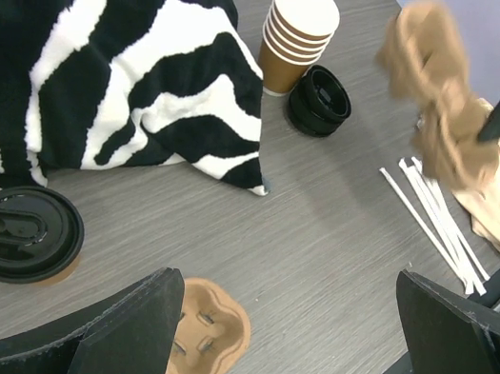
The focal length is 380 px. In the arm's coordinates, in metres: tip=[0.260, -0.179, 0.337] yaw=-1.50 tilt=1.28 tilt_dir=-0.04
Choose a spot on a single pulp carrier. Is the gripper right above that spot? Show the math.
Single pulp carrier: pixel (196, 353)
Going straight down, the gripper lands at: (196, 345)
Offset right in the image ≈ 0.000 m
Offset up in the image ≈ -0.009 m
Image right, in the arm's axes = (cos(yaw), sin(yaw)) = (cos(-1.50), sin(-1.50)) = (0.071, -0.997)
Image up, in the arm's axes = (-sin(yaw), cos(yaw)) = (0.997, 0.071)
Move = offset right × image right + offset up × image up = 0.000 × (0.071, -0.997) + (-0.009) × (0.997, 0.071) = (-0.009, -0.001) m
New position = tip + move = (0.260, -0.179) + (-0.009, -0.001) = (0.251, -0.180) m
Distance to move = √((-0.009)² + (-0.001)²) = 0.009 m
Lined up (within 0.02 m)? 0.009 < 0.02, so yes
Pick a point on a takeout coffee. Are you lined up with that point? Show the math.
Takeout coffee: pixel (32, 235)
Going straight down, the gripper lands at: (196, 345)
Offset right in the image ≈ -0.156 m
Offset up in the image ≈ 0.078 m
Image right, in the arm's axes = (cos(yaw), sin(yaw)) = (cos(-1.50), sin(-1.50)) = (0.071, -0.997)
Image up, in the arm's axes = (-sin(yaw), cos(yaw)) = (0.997, 0.071)
Move = offset right × image right + offset up × image up = -0.156 × (0.071, -0.997) + 0.078 × (0.997, 0.071) = (0.067, 0.161) m
New position = tip + move = (0.260, -0.179) + (0.067, 0.161) = (0.327, -0.018) m
Distance to move = √(0.067² + 0.161²) = 0.174 m
Lined up (within 0.02 m)? 0.174 ≥ 0.02, so no
